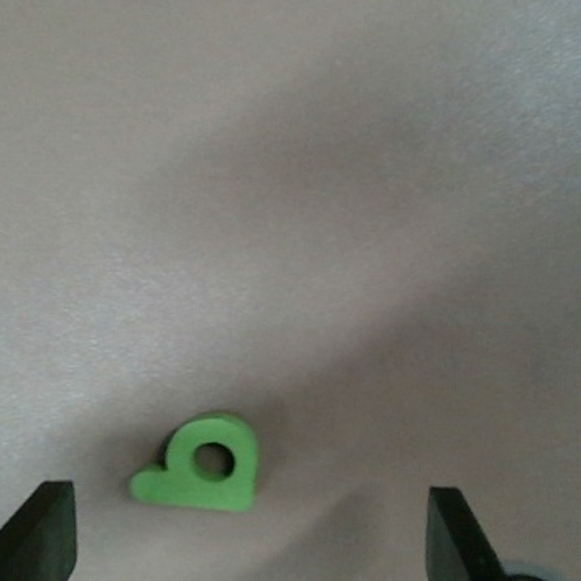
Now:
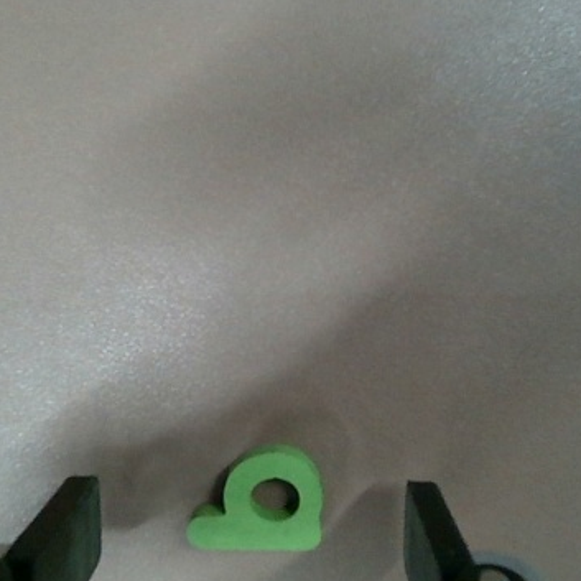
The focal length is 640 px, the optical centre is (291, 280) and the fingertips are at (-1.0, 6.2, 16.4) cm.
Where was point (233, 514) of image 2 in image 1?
[173, 473]
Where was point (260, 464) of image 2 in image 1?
[204, 429]
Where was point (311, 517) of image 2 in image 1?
[245, 481]
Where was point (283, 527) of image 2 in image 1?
[218, 488]
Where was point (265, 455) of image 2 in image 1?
[209, 420]
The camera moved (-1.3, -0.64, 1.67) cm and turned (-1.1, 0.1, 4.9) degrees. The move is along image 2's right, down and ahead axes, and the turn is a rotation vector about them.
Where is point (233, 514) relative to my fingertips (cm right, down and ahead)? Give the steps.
Match in image 1: (173, 473)
Lens distortion: small
Corrected for the turn = (173, 473) rotated by (1.1, -0.1, -4.9) degrees = (189, 469)
Disparity in y = 469 − 514 = -45 px
Pixels from centre = 469 − 280 = 189 px
Depth = (focal length × move down − pixels from centre × move ahead) ÷ disparity = (640 × (-0.64) − 189 × 1.67) ÷ (-45) = (-409.6 − 315.63) ÷ (-45) = -725.23 ÷ (-45) = 16.1 cm
Right of the camera = (x − centre x) × depth ÷ focal length = (233 − 291) × 16.1 ÷ 640 = -1.5 cm
Down from the camera = (y − centre y) × depth ÷ focal length = (514 − 280) × 16.1 ÷ 640 = 5.9 cm
Offset = (right, down, depth) − fingertips = (-1.5, 5.9, 16.1) − (-1.0, 6.2, 16.4) = (-0.5, -0.3, -0.3) cm
If I closed now, would that point be between the fingertips? yes
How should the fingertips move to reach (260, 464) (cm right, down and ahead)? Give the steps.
Match in image 1: (204, 429)
Lens distortion: small
Corrected for the turn = (204, 429) rotated by (1.1, -0.1, -4.9) degrees = (216, 423)
Disparity in x = 216 − 260 = -44 px
Pixels from centre = 216 − 291 = -75 px
Depth = (focal length × move right − pixels from centre × move ahead) ÷ disparity = (640 × (-1.3) − (-75) × 1.67) ÷ (-44) = (-832 − (-125.25)) ÷ (-44) = -706.75 ÷ (-44) = 16.1 cm
Right of the camera = (x − centre x) × depth ÷ focal length = (260 − 291) × 16.1 ÷ 640 = -0.8 cm
Down from the camera = (y − centre y) × depth ÷ focal length = (464 − 280) × 16.1 ÷ 640 = 4.6 cm
Offset = (right, down, depth) − fingertips = (-0.8, 4.6, 16.1) − (-1.0, 6.2, 16.4) = (0.2, -1.6, -0.3) cm
If I closed now, would that point be between the fingertips? maybe
